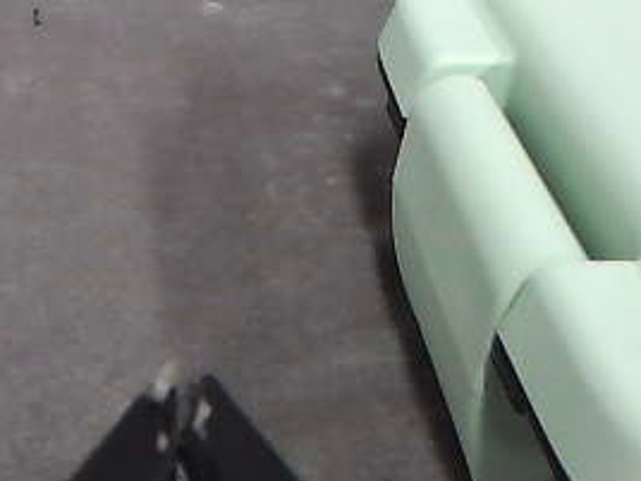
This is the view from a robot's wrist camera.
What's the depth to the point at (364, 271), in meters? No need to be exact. about 0.33 meters
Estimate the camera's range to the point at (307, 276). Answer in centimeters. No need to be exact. about 32 centimeters
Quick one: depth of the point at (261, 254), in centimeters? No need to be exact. about 33 centimeters
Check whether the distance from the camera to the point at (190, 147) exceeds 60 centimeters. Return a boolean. false
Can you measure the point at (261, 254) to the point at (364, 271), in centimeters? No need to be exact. about 3 centimeters
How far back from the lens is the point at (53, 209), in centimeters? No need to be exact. about 33 centimeters
